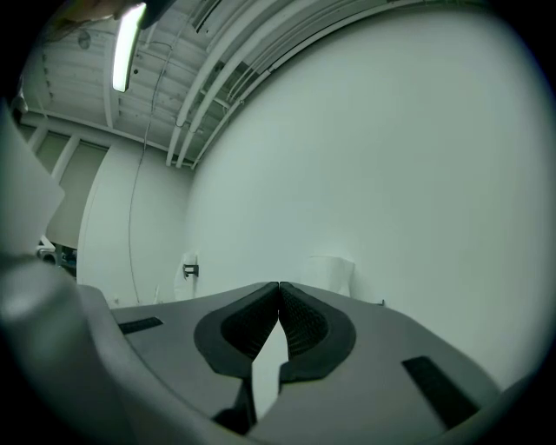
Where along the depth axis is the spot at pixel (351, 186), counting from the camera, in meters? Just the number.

0.300

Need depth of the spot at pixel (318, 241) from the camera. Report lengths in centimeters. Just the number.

33.4

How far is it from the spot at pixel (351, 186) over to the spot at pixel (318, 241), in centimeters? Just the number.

16.4

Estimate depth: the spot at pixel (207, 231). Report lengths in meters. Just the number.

0.904

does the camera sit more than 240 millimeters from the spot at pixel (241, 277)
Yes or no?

Yes

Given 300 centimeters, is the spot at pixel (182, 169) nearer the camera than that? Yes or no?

Yes

